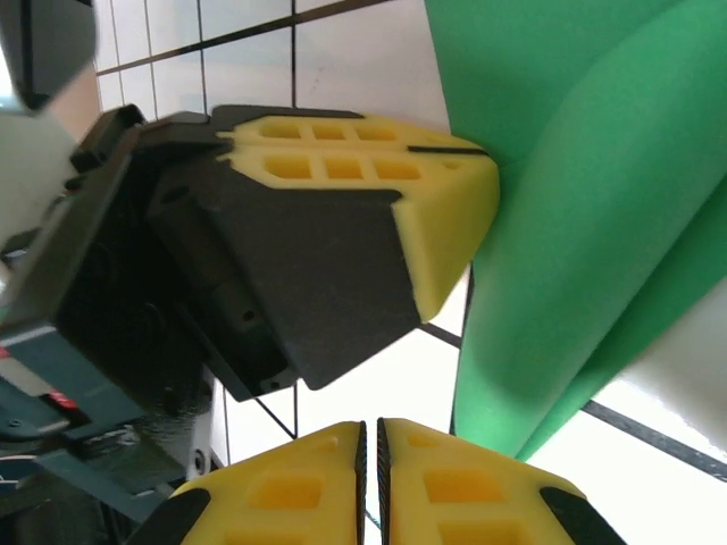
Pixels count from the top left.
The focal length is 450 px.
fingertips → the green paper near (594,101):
3.3 inches
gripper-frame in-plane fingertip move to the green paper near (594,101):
right by 1.8 inches / up by 2.5 inches
